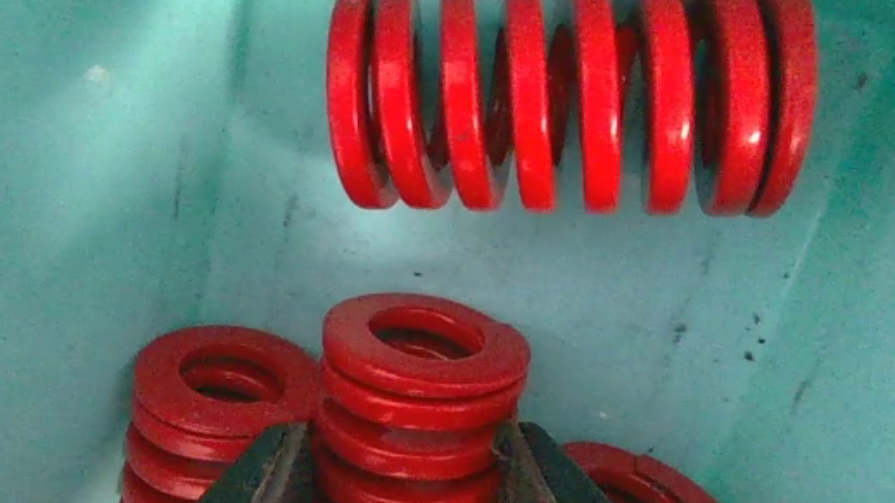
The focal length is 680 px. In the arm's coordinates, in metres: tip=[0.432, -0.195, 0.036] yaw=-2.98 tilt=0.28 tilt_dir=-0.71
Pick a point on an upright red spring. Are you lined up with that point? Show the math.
Upright red spring: pixel (425, 374)
Spot straight below the gripper: (401, 468)
Gap right in the image ≈ 0.004 m
Gap up in the image ≈ 0.018 m
Image right, in the arm's axes = (cos(yaw), sin(yaw)) = (cos(-2.98), sin(-2.98)) = (-0.987, -0.161)
Image up, in the arm's axes = (-sin(yaw), cos(yaw)) = (0.161, -0.987)
Move = gap right × image right + gap up × image up = 0.004 × (-0.987, -0.161) + 0.018 × (0.161, -0.987) = (-0.001, -0.018) m
Goal = tip + move = (0.432, -0.195) + (-0.001, -0.018) = (0.431, -0.213) m
Distance to move = √((-0.001)² + (-0.018)²) = 0.018 m
Lined up (within 0.02 m)? 0.018 < 0.02, so yes
